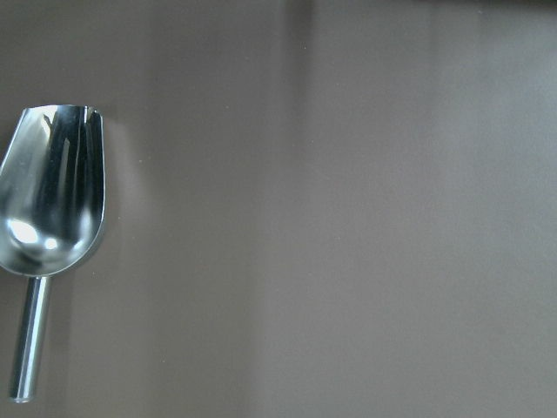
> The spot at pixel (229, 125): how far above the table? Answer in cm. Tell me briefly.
Its height is 0 cm.
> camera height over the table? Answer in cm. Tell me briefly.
It's 34 cm up.
